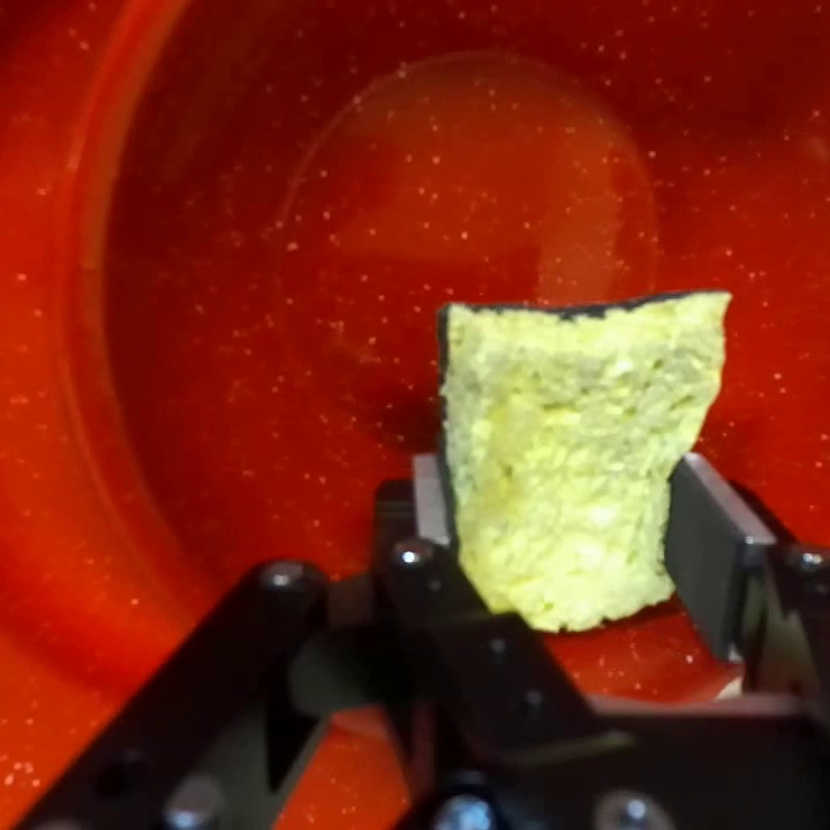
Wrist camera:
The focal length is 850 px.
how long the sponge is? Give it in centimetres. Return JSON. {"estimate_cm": 6.2}
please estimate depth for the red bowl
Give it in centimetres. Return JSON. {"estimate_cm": 13.8}
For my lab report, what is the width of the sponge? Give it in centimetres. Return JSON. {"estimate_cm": 4.4}
